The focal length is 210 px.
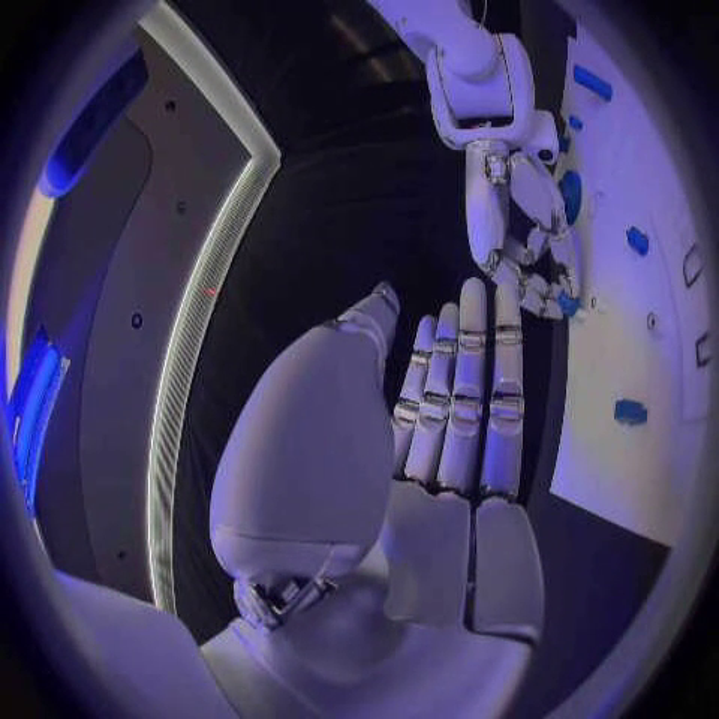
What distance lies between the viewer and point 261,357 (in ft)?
2.951

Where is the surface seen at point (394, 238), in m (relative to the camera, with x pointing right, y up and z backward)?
(0.135, 0.398, -0.767)

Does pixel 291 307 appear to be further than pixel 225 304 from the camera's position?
No

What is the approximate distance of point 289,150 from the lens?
1391 millimetres

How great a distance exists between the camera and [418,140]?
86.5 centimetres

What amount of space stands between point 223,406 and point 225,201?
1235mm

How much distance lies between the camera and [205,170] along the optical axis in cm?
97.0

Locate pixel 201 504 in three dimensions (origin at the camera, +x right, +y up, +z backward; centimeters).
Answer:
(-98.7, -71.0, -89.4)

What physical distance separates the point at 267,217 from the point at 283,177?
38.2cm

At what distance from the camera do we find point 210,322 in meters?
1.202

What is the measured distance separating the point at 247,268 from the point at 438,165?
3.950ft

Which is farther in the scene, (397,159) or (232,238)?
(232,238)

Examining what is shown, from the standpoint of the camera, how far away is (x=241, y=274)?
1154 mm

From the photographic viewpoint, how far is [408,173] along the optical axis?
32.69 inches

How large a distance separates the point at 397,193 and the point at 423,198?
12.8cm

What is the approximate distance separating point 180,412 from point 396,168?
1.862 metres

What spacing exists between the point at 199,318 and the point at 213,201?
71.4 cm

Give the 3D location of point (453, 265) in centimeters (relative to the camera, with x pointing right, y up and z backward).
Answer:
(31.7, 26.3, -63.4)

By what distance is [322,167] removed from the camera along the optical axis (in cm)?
112.4

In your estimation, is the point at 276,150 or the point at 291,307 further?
the point at 276,150

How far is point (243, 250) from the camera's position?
1.238 metres
